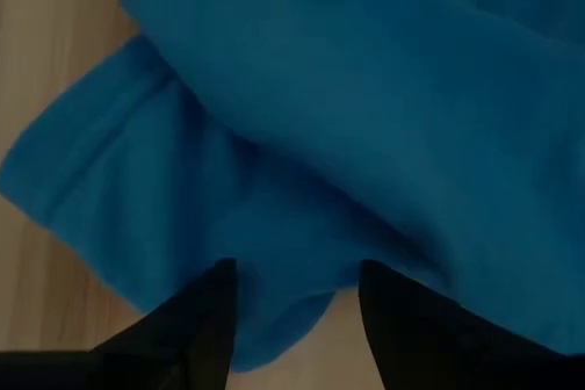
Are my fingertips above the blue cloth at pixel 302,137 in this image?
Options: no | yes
no
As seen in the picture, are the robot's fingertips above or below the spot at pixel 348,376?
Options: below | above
above
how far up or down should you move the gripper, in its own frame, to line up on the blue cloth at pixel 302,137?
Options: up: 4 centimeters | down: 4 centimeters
up: 4 centimeters
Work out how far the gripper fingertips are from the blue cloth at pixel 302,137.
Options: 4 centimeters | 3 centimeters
4 centimeters
